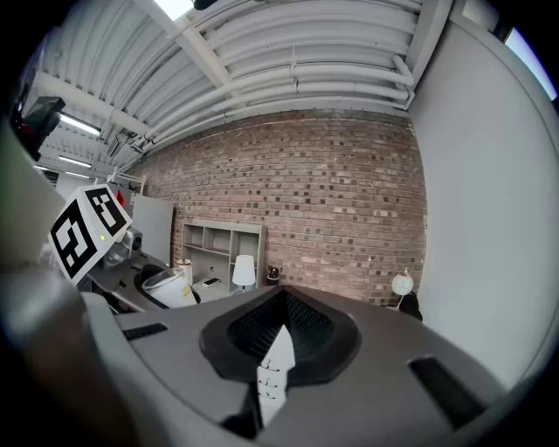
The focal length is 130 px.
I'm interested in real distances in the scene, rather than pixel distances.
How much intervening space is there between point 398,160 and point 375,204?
48.1 centimetres

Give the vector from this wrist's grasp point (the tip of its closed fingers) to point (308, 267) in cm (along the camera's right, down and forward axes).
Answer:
(20.2, 30.0, 89.4)

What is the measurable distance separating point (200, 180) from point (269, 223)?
986mm

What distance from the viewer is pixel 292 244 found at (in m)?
1.04

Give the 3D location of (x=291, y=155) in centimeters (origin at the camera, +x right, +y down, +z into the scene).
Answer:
(6.5, -58.1, 107.9)

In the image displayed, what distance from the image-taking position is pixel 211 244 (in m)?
1.17

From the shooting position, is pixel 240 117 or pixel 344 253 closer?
pixel 344 253

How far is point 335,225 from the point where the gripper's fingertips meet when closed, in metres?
0.95

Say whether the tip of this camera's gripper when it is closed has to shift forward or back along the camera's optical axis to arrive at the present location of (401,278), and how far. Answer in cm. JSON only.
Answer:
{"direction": "forward", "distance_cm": 48.1}

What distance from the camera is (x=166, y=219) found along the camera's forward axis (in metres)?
1.27

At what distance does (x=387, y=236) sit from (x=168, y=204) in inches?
87.54

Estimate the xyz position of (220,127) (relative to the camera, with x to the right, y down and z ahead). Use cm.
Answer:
(-76.3, -114.5, 131.0)

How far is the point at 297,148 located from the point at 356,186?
0.59 m

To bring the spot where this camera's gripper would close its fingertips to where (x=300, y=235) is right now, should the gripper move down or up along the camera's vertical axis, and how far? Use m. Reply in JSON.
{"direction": "down", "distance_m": 0.046}

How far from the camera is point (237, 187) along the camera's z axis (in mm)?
1191

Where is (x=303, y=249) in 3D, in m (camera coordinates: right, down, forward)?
(0.154, 0.208, 1.017)

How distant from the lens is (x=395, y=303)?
0.81 m

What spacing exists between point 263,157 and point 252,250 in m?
0.84

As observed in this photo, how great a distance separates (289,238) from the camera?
3.439ft

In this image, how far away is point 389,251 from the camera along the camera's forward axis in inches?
33.64

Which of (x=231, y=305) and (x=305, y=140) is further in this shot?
(x=305, y=140)

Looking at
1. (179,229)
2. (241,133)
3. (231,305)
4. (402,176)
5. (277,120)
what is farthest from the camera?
(179,229)

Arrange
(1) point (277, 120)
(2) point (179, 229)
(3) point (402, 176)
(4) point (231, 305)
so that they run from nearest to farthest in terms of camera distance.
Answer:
(4) point (231, 305) < (3) point (402, 176) < (1) point (277, 120) < (2) point (179, 229)

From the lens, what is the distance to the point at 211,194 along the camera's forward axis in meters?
1.27

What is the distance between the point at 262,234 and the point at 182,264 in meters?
0.74

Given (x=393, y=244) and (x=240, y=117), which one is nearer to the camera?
(x=393, y=244)

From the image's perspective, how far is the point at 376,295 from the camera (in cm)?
85.5
